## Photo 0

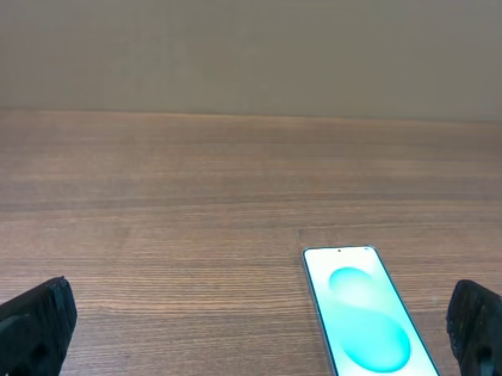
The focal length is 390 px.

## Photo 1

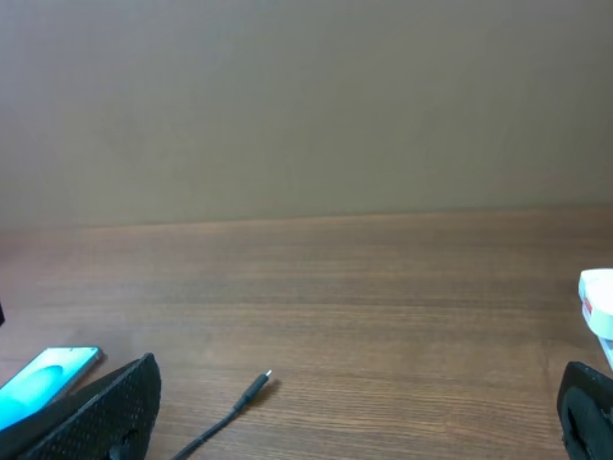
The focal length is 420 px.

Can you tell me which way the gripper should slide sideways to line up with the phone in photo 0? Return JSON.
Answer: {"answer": "right"}
